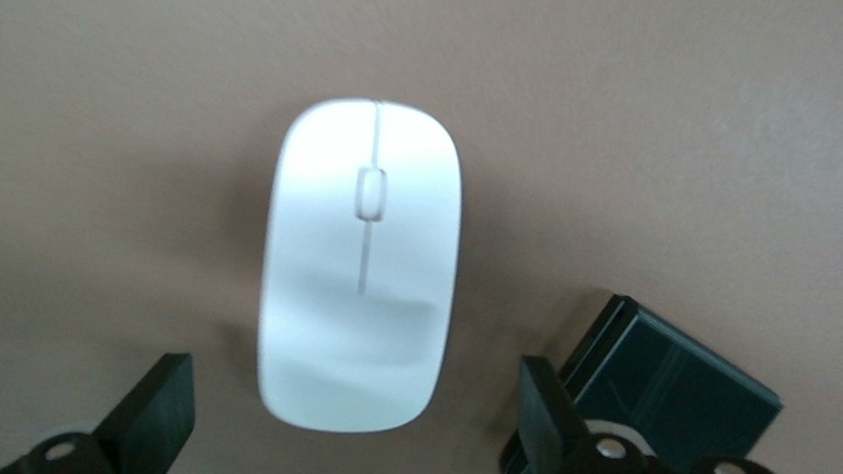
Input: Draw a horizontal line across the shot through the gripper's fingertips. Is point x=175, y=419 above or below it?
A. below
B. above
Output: A. below
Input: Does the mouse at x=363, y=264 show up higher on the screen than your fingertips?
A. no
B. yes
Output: B. yes
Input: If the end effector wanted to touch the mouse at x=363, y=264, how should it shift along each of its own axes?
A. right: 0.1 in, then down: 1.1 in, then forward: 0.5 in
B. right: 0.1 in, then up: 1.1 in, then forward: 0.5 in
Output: B. right: 0.1 in, then up: 1.1 in, then forward: 0.5 in
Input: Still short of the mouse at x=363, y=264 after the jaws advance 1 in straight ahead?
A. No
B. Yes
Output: A. No
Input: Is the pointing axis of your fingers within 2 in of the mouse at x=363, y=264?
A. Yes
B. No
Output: A. Yes
